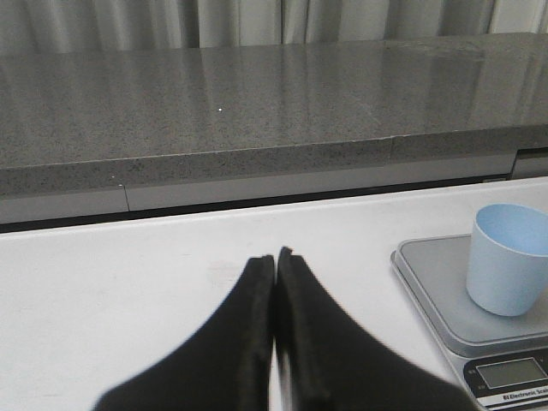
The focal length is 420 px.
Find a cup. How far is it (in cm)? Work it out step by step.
Position in the image: (507, 270)
Endpoints: (504, 316), (512, 203)
Apparent size = √((512 − 504)² + (316 − 203)²) = 113 px
Physical size ≈ 10.5 cm
Distance from the camera = focal length × physical size / apparent size = 420 × 10.5 / 113 = 39.0 cm
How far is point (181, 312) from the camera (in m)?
0.445
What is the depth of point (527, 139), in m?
0.642
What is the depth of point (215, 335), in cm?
7.7
